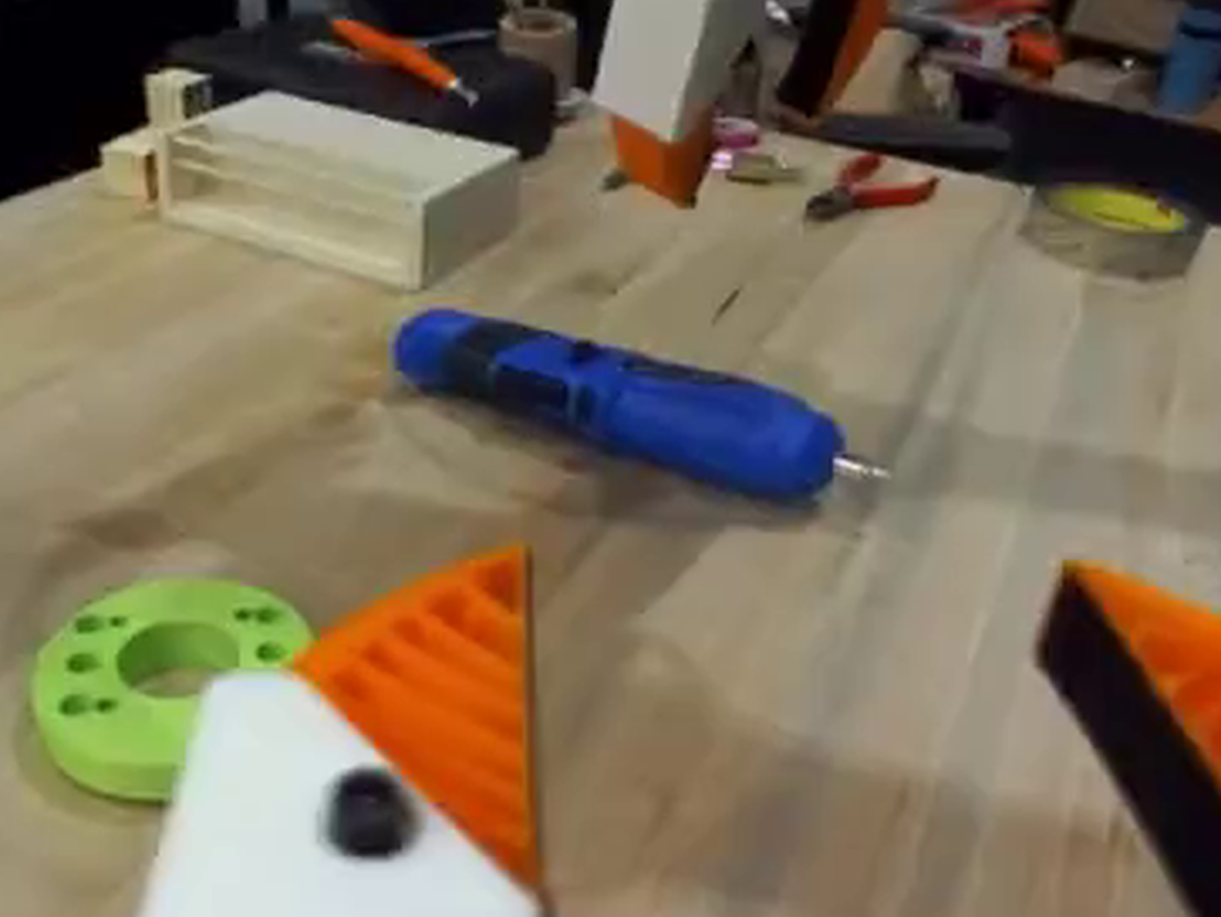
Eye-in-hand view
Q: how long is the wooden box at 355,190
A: About 21.5 cm.
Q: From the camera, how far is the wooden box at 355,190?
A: About 67.7 cm.
